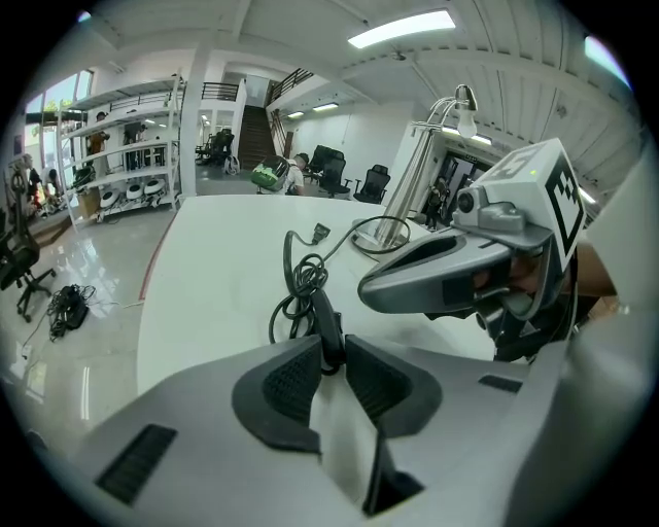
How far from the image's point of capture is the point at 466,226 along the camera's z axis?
0.349ft

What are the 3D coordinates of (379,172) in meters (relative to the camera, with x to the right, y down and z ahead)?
(0.981, -1.826, 2.808)

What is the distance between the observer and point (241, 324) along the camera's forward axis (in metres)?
0.116

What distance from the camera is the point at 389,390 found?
2.42 inches

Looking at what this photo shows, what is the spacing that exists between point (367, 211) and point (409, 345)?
0.493 meters

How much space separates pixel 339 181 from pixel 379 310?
3.508 m

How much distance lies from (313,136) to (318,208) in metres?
4.855

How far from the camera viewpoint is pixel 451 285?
0.255 feet

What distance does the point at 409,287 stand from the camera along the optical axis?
0.297 feet

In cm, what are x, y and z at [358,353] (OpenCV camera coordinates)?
(1.7, 5.7, 8.7)

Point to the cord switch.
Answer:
(327, 324)

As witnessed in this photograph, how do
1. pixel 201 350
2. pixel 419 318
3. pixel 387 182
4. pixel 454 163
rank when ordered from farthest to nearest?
pixel 454 163
pixel 387 182
pixel 419 318
pixel 201 350

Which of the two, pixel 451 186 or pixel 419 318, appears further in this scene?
pixel 451 186

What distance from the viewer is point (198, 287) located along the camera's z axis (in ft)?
0.420

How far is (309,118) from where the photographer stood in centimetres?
361.7

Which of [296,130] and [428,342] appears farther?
[296,130]

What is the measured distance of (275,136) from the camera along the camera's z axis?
147.20 inches

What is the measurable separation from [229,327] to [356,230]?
0.845 feet
